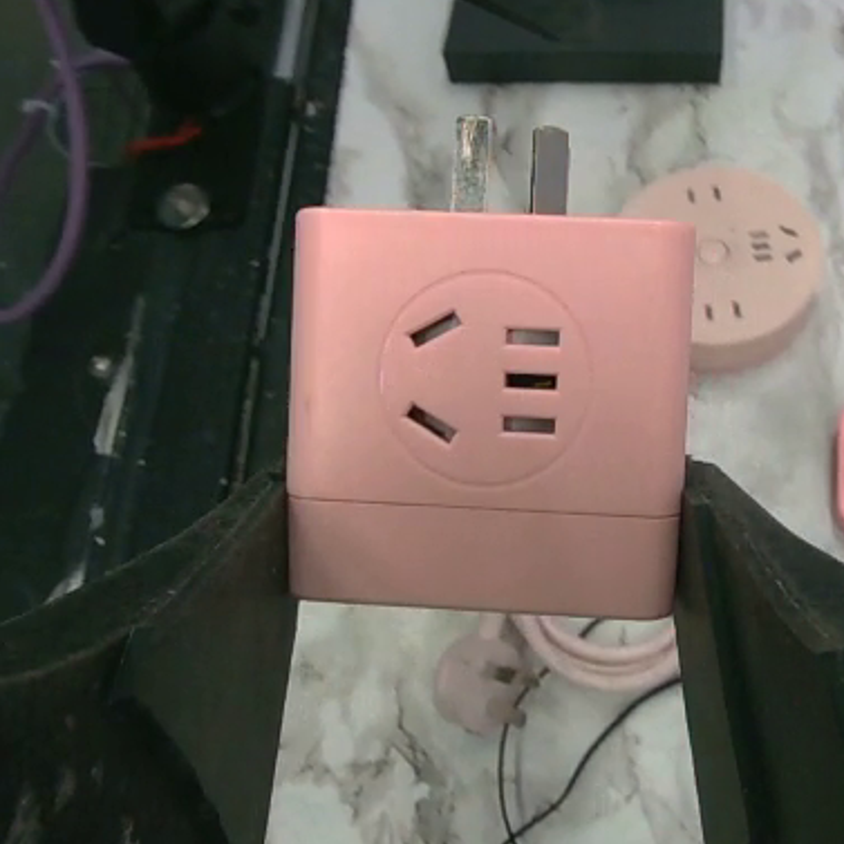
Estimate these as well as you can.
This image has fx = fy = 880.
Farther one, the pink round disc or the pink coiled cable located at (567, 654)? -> The pink round disc.
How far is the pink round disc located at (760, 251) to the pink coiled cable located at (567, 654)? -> 20.4 cm.
